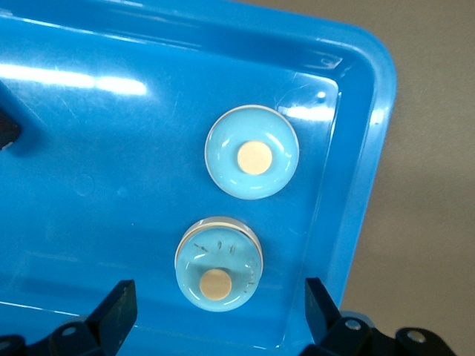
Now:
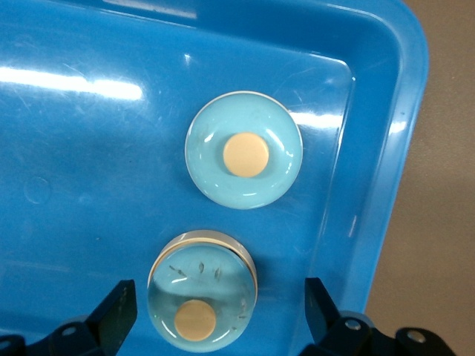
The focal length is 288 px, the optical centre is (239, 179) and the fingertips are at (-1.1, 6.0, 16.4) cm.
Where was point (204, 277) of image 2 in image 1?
[222, 252]
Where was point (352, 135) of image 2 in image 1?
[338, 140]
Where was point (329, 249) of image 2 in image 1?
[320, 233]
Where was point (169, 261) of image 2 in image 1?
[193, 240]
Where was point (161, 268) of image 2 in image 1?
[187, 245]
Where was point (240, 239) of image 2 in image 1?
[248, 223]
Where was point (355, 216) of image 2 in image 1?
[340, 206]
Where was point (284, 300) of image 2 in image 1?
[284, 274]
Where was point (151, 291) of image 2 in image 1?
[179, 264]
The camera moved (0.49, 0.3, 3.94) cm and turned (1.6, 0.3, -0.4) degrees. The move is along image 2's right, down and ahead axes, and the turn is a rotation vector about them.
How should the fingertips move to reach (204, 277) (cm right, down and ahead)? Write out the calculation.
Same point in image 1: (222, 252)
Lens distortion: small
With the camera's turn undone = (222, 252) rotated by (-1.6, -0.3, 0.4) degrees = (220, 261)
Parallax in x = 220 - 204 = 16 px
Pixels from centre = 220 - 239 = -19 px
Depth = (focal length × move right - pixels from centre × move ahead) / parallax = (288 × 0.49 - (-19) × 3.94) / 16 = (141.12 - (-74.86)) / 16 = 215.98 / 16 = 13.5 cm
Right of the camera = (x - centre x) × depth / focal length = (204 - 239) × 13.5 / 288 = -1.6 cm
Down from the camera = (y - centre y) × depth / focal length = (277 - 179) × 13.5 / 288 = 4.6 cm
From the fingertips = (right, down, depth) - fingertips = (-1.6, 4.6, 13.5) - (-1.1, 6.0, 16.4) = (-0.5, -1.4, -2.9) cm
Between the fingers? maybe
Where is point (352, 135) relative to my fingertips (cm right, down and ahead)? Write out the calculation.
Same point in image 1: (338, 140)
Lens distortion: small
With the camera's turn undone = (338, 140) rotated by (-1.6, -0.3, 0.4) degrees = (336, 149)
Parallax in x = 336 - 352 = -16 px
Pixels from centre = 336 - 239 = 97 px
Depth = (focal length × move right - pixels from centre × move ahead) / parallax = (288 × 0.49 - 97 × 3.94) / (-16) = (141.12 - 382.18) / (-16) = -241.06 / (-16) = 15.1 cm
Right of the camera = (x - centre x) × depth / focal length = (352 - 239) × 15.1 / 288 = 5.9 cm
Down from the camera = (y - centre y) × depth / focal length = (135 - 179) × 15.1 / 288 = -2.3 cm
From the fingertips = (right, down, depth) - fingertips = (5.9, -2.3, 15.1) - (-1.1, 6.0, 16.4) = (7.0, -8.3, -1.3) cm
Between the fingers? no
